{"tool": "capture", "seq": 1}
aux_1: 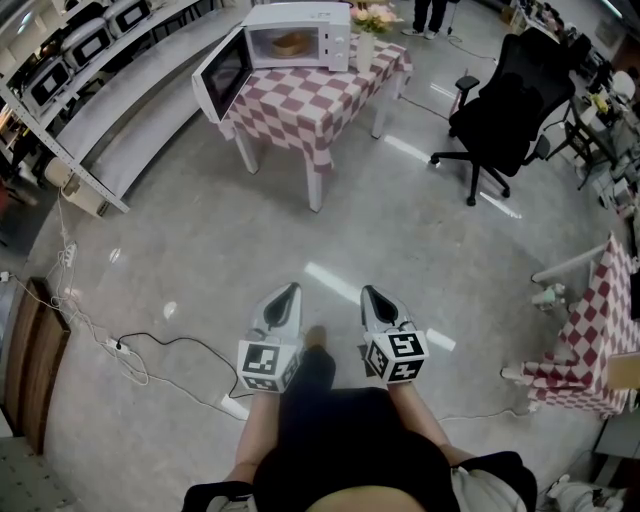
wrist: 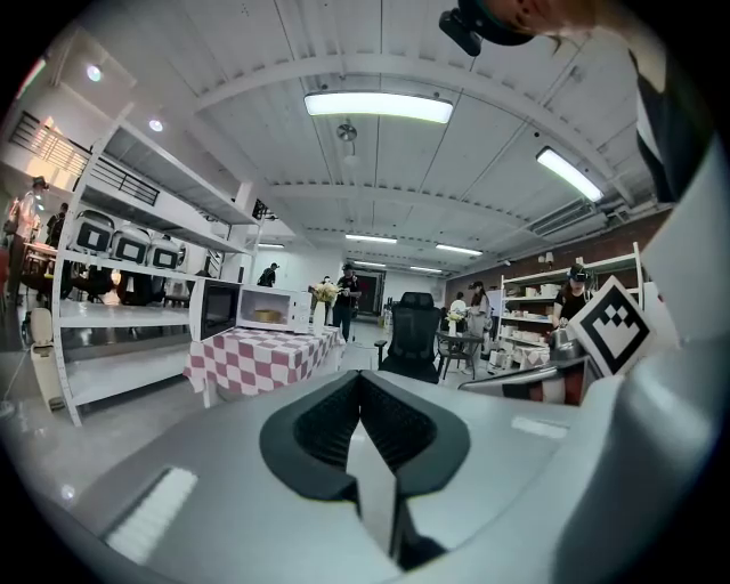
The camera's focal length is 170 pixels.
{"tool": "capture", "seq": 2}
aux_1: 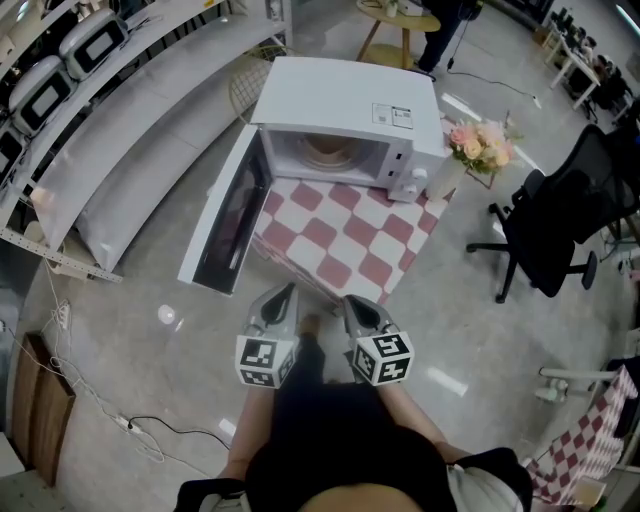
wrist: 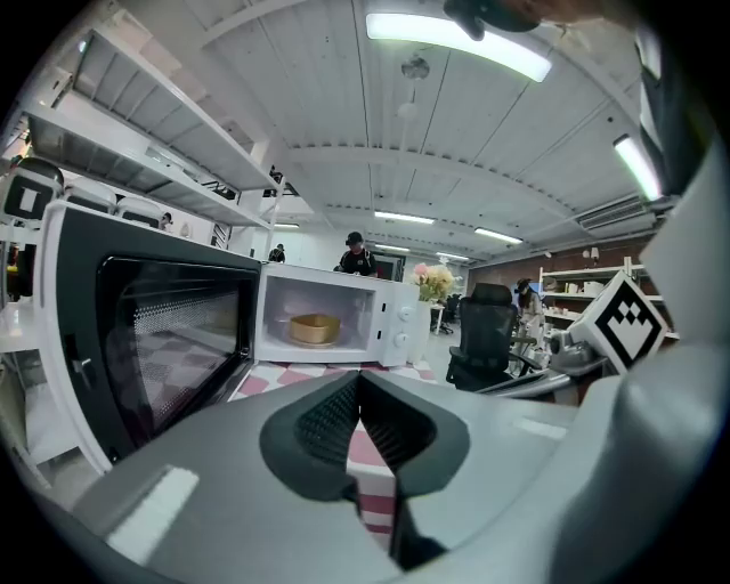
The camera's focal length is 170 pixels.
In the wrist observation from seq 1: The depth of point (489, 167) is 5.4 ft.
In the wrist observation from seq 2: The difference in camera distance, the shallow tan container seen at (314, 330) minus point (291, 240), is -13.2 ft.
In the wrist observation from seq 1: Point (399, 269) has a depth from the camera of 16.1 ft.
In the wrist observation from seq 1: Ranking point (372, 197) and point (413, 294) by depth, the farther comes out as point (372, 197).
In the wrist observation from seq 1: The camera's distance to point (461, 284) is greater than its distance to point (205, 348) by 13.5 ft.
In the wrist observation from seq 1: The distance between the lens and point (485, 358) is 10.4 ft.
